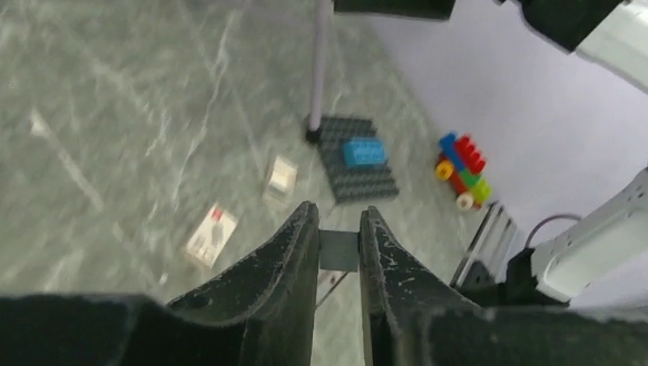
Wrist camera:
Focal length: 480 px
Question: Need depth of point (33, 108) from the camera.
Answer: Roughly 41.1 cm.

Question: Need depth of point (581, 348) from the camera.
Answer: Roughly 3.2 cm.

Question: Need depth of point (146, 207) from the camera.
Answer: Roughly 44.5 cm.

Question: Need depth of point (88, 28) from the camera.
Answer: Roughly 47.5 cm.

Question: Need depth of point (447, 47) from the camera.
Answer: Roughly 83.2 cm.

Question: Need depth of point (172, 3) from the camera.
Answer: Roughly 56.1 cm.

